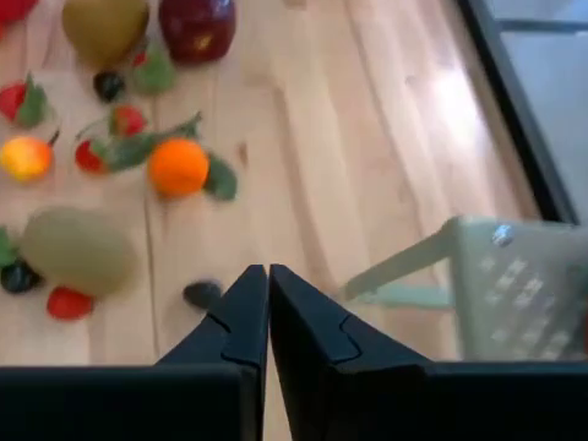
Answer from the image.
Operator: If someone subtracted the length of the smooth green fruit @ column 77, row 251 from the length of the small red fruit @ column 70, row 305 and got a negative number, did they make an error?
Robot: No.
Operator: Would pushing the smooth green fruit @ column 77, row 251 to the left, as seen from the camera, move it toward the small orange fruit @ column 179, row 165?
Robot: No.
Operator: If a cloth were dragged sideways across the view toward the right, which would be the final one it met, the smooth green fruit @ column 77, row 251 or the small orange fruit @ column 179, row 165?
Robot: The small orange fruit.
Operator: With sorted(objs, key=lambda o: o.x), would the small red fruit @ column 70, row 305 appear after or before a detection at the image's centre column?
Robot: Before.
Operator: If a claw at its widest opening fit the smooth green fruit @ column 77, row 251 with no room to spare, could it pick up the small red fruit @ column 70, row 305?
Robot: Yes.
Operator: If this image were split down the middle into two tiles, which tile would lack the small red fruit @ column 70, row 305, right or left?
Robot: Right.
